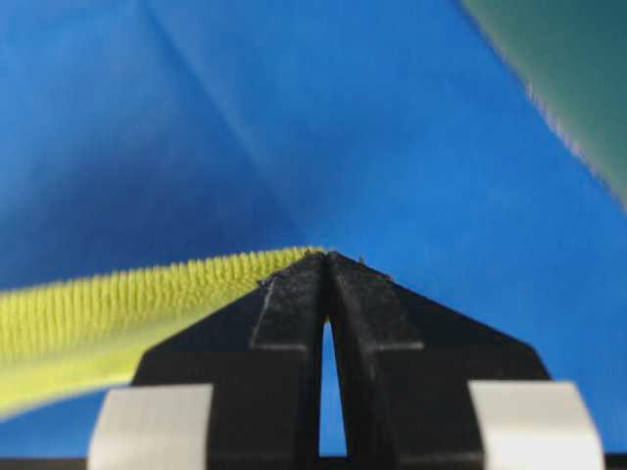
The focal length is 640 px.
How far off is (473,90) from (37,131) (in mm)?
270

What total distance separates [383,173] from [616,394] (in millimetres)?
177

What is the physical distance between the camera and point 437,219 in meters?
0.372

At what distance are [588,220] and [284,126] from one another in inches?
7.38

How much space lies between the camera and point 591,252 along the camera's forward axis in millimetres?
364

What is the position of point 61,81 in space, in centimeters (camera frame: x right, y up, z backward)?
(-15.6, 10.2, -40.0)

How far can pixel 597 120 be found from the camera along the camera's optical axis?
0.385 meters

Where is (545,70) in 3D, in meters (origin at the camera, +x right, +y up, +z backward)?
(0.146, 0.108, -0.395)

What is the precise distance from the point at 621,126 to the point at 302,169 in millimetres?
194

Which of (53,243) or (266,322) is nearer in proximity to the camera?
(266,322)

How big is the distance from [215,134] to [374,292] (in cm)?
29.5

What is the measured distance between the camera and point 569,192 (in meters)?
0.374

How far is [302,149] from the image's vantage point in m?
0.386

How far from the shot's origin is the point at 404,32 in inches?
15.95

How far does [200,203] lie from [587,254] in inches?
8.90

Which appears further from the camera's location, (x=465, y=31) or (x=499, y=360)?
(x=465, y=31)

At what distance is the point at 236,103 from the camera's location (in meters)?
0.395

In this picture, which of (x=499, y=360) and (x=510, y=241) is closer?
(x=499, y=360)

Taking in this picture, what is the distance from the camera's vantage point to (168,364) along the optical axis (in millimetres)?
81

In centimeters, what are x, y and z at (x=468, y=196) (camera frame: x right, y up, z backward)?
(9.4, 2.8, -37.5)

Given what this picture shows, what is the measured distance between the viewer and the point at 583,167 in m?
0.378
